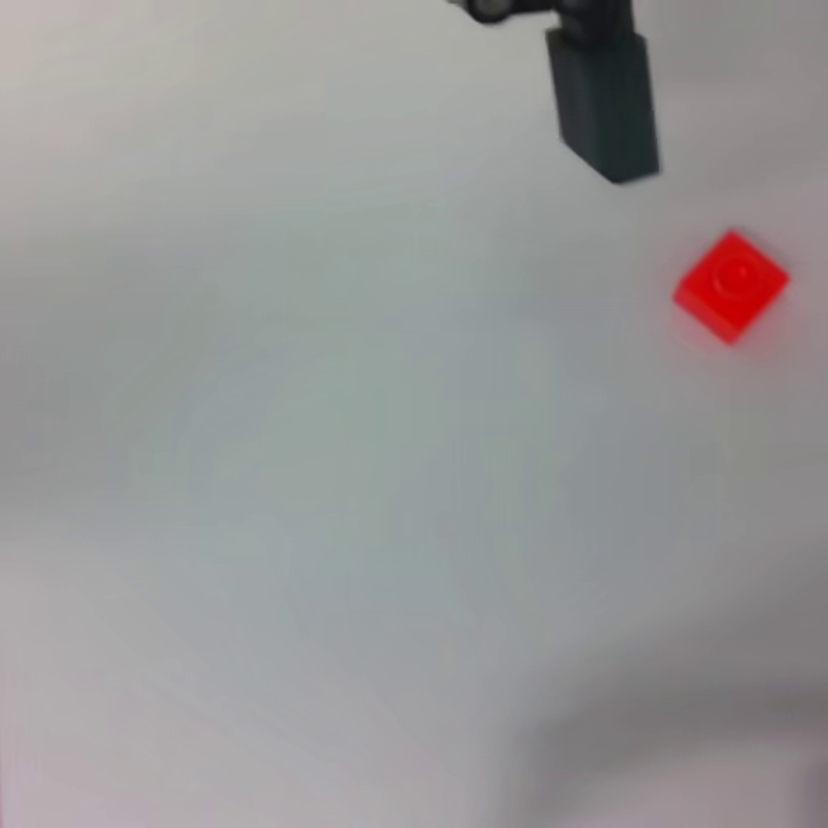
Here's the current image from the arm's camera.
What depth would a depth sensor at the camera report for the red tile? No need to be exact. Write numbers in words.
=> two hundred thirteen millimetres
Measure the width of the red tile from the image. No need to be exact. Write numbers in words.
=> seventeen millimetres
